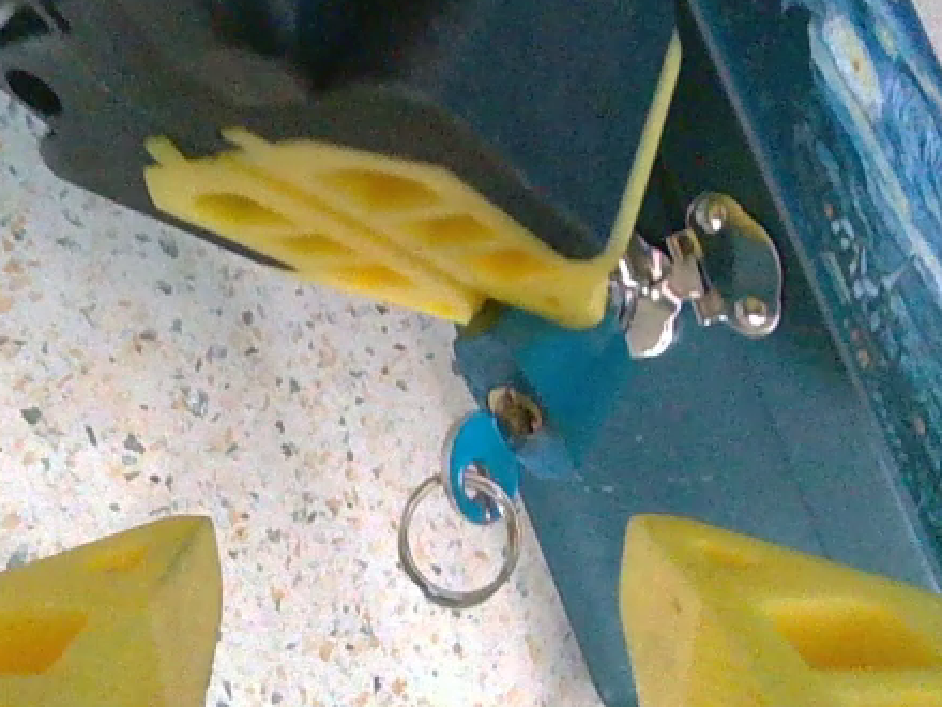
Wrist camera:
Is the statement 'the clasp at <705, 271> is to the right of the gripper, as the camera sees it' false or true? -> True
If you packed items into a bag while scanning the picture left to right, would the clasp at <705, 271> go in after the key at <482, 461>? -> Yes
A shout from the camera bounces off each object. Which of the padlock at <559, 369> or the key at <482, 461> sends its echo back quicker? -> The padlock
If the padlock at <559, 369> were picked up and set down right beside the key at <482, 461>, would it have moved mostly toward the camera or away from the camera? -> Away from the camera
